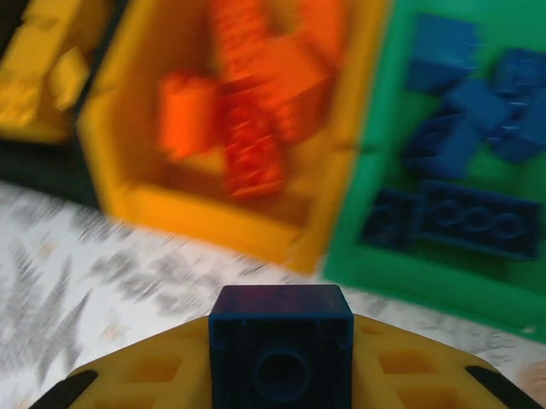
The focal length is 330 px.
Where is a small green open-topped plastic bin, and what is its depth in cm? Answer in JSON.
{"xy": [497, 291], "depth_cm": 15.1}
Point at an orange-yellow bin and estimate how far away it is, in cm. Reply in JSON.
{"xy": [162, 37], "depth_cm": 17.3}
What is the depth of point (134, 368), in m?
0.066
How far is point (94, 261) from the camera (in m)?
0.218
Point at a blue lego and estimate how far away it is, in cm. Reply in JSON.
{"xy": [281, 338], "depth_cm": 6.9}
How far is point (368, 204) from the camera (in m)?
0.134
